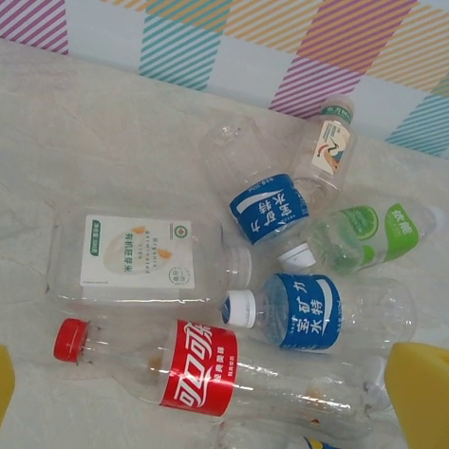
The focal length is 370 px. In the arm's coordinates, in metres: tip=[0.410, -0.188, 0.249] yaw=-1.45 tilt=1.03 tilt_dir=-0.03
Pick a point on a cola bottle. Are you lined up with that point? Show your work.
Cola bottle: pixel (199, 379)
Going straight down, the gripper lands at: (121, 424)
Offset right in the image ≈ 0.044 m
Offset up in the image ≈ 0.025 m
Image right, in the arm's axes = (cos(yaw), sin(yaw)) = (cos(-1.45), sin(-1.45)) = (0.121, -0.993)
Image up, in the arm's axes = (-sin(yaw), cos(yaw)) = (0.993, 0.121)
Move = offset right × image right + offset up × image up = 0.044 × (0.121, -0.993) + 0.025 × (0.993, 0.121) = (0.030, -0.041) m
Goal = tip + move = (0.410, -0.188) + (0.030, -0.041) = (0.440, -0.229) m
Distance to move = √(0.030² + (-0.041)²) = 0.051 m
Lined up (within 0.02 m)? 0.051 ≥ 0.02, so no
